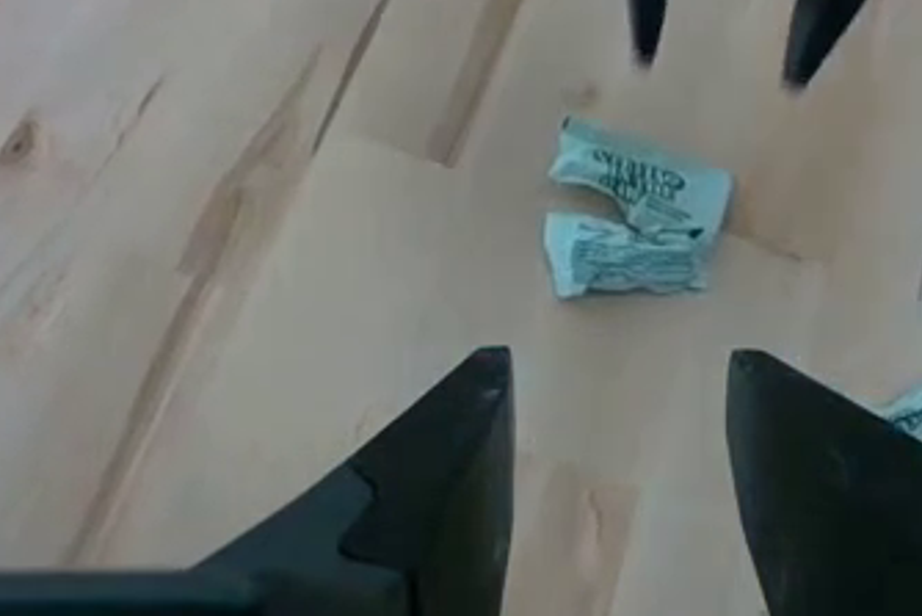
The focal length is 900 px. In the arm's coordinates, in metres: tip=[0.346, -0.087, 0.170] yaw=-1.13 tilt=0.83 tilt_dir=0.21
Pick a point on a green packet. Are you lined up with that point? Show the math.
Green packet: pixel (666, 191)
Where the gripper would land, going straight down: (446, 548)
Error right in the image ≈ 0.068 m
Error up in the image ≈ 0.115 m
Image right, in the arm's axes = (cos(yaw), sin(yaw)) = (cos(-1.13), sin(-1.13)) = (0.427, -0.904)
Image up, in the arm's axes = (-sin(yaw), cos(yaw)) = (0.904, 0.427)
Move = error right × image right + error up × image up = 0.068 × (0.427, -0.904) + 0.115 × (0.904, 0.427) = (0.133, -0.012) m
Target = tip + move = (0.346, -0.087) + (0.133, -0.012) = (0.479, -0.099) m
Distance to move = √(0.133² + (-0.012)²) = 0.134 m
Lined up (within 0.02 m)? 0.134 ≥ 0.02, so no
